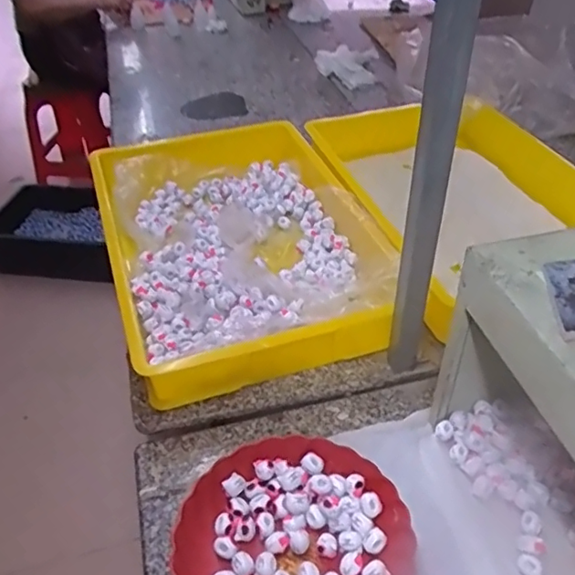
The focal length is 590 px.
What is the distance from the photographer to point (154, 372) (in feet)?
2.40

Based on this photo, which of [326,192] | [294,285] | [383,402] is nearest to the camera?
[383,402]

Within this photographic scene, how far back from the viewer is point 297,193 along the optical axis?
44.97 inches

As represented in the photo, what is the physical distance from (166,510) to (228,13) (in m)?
1.84

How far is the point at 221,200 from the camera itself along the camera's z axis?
1.16 m

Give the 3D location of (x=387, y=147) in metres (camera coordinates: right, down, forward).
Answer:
(0.213, -0.298, 1.253)

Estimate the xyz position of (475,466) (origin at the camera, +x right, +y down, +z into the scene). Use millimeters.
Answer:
(223, 212, 698)

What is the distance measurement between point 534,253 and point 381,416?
317 mm

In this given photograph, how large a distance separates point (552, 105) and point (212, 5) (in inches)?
49.38

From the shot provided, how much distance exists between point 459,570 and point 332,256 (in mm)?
532

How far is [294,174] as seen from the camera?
3.889 feet

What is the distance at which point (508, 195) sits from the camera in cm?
118.1

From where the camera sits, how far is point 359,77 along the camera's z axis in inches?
64.20

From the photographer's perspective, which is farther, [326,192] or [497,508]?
[326,192]

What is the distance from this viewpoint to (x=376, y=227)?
95.8 centimetres

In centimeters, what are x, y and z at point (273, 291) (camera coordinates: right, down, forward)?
(-2.2, 0.6, 91.6)

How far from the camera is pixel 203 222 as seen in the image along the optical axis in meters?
1.09

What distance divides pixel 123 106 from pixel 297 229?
79.1cm

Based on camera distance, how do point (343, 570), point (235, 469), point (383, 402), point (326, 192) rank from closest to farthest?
1. point (343, 570)
2. point (235, 469)
3. point (383, 402)
4. point (326, 192)

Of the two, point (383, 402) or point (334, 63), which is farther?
point (334, 63)

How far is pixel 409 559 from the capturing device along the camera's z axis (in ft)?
2.02

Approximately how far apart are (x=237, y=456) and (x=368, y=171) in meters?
0.77

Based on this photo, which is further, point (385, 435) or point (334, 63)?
point (334, 63)
